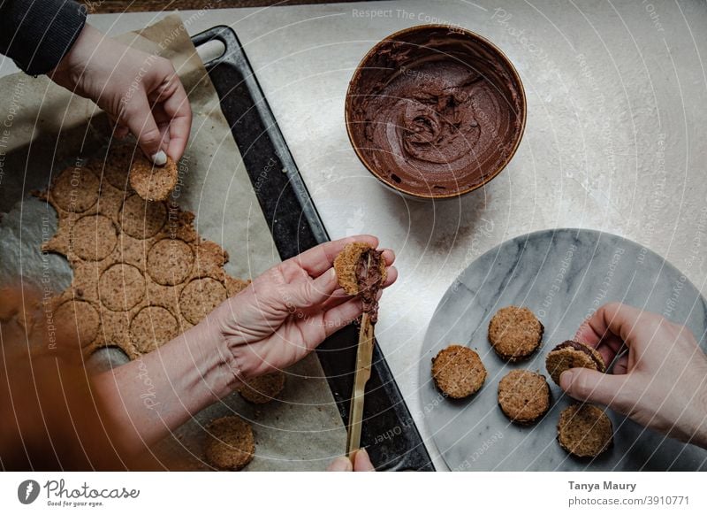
The distance from the camera to the bowl of chocolate filling @ (435, 111) is 73 cm.
As the crow flies, the round cookie @ (573, 358) to the bowl of chocolate filling @ (435, 111) is 23 cm.
Going straight from pixel (418, 41) to the dark metal baking tray @ (298, 238) covers 19 cm.
The photo places the round cookie @ (573, 358) at a depth of 68 cm.
